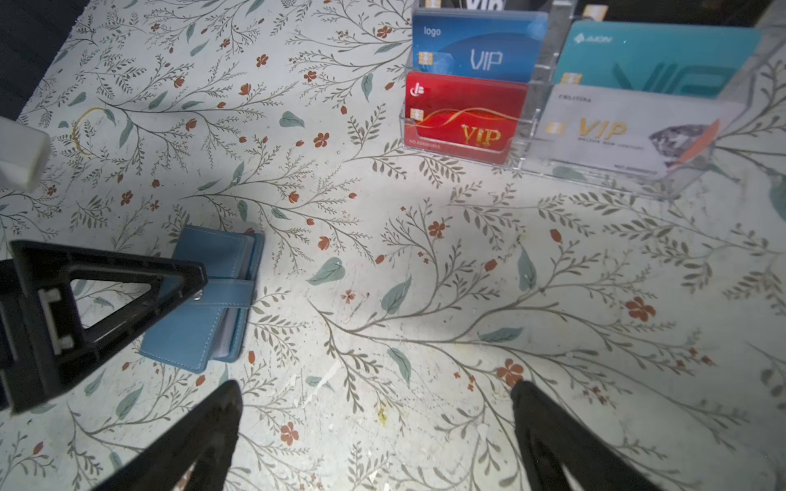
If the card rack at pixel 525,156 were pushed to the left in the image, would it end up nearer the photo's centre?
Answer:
yes
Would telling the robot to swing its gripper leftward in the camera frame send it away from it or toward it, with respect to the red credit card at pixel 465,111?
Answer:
away from it
